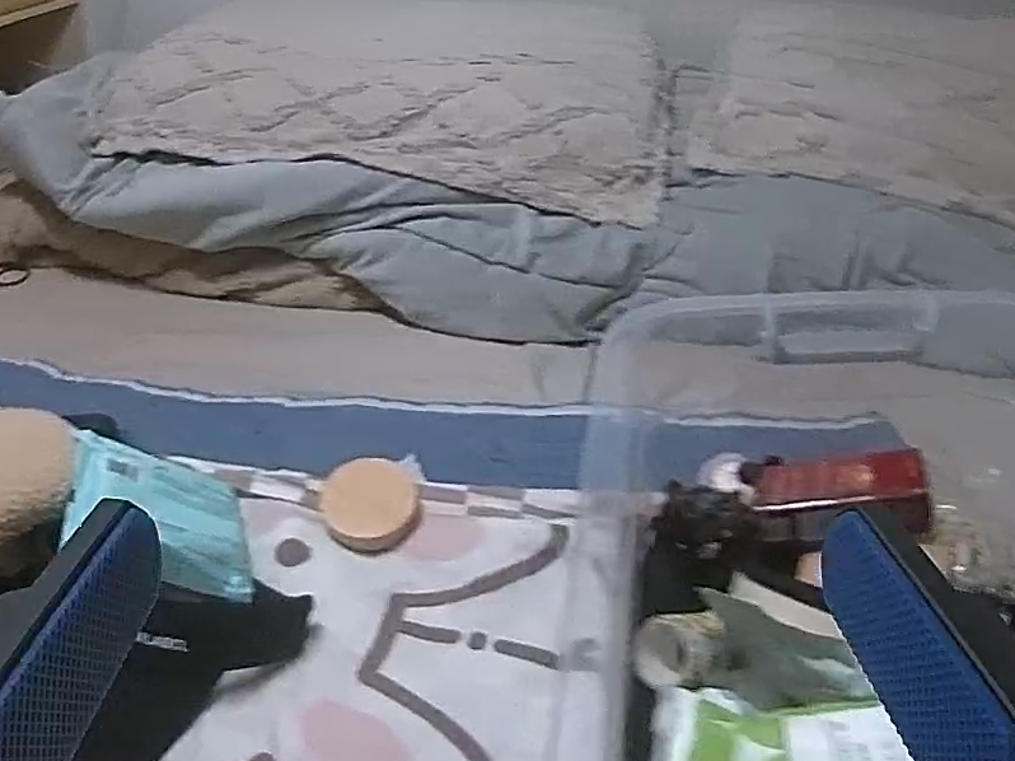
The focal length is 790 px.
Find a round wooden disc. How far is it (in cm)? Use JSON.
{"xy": [372, 494], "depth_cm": 51.4}
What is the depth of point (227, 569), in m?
0.46
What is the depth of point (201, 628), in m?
0.37
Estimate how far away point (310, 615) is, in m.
0.43
